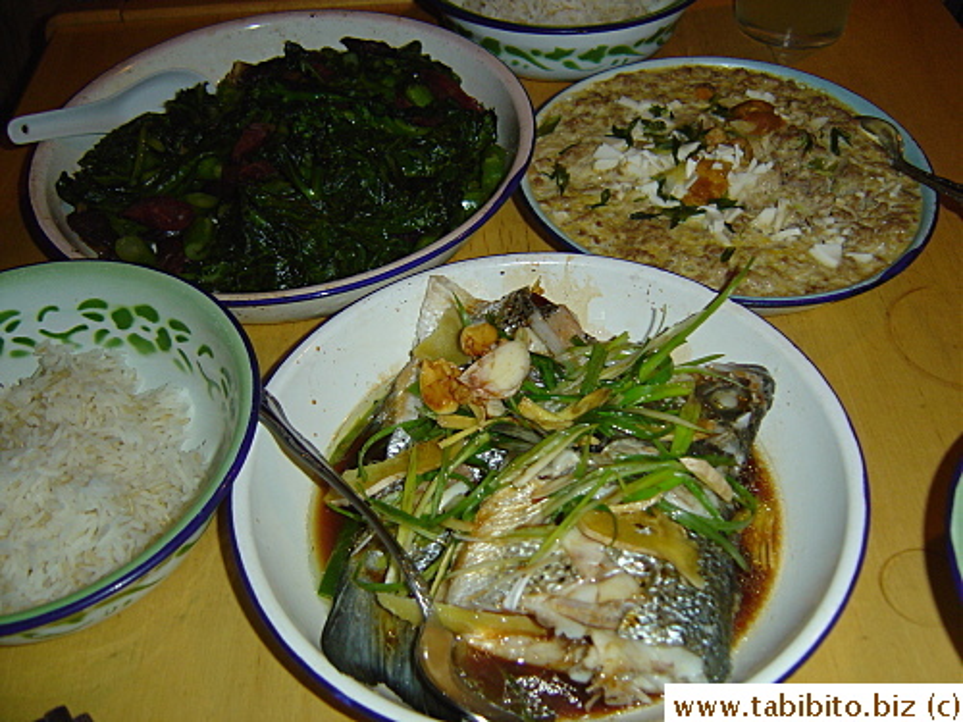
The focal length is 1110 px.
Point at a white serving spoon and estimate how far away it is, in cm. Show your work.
Pixel: (104, 108)
Endpoints: (10, 139), (205, 77)
Apparent span = √((205 - 10)² + (139 - 77)²) = 205 px
Actual span ≈ 10.6 cm
Depth = focal length × actual span / apparent span = 1110 × 10.6 / 205 = 57.4 cm
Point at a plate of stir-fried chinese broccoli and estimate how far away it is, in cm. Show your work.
Pixel: (293, 158)
Endpoints: (35, 205), (528, 120)
Apparent span = √((528 - 35)² + (205 - 120)²) = 500 px
Actual span ≈ 24.9 cm
Depth = focal length × actual span / apparent span = 1110 × 24.9 / 500 = 55.3 cm
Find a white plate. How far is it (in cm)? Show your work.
Pixel: (268, 45)
Endpoints: (33, 160), (530, 114)
Apparent span = √((530 - 33)² + (160 - 114)²) = 499 px
Actual span ≈ 26.9 cm
Depth = focal length × actual span / apparent span = 1110 × 26.9 / 499 = 59.8 cm
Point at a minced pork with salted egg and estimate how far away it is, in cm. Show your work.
Pixel: (721, 180)
Endpoints: (540, 145), (917, 218)
Apparent span = √((917 - 540)² + (218 - 145)²) = 384 px
Actual span ≈ 19.8 cm
Depth = focal length × actual span / apparent span = 1110 × 19.8 / 384 = 57.2 cm
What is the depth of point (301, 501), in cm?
45.8
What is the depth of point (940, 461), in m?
0.481
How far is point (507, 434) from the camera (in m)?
0.449
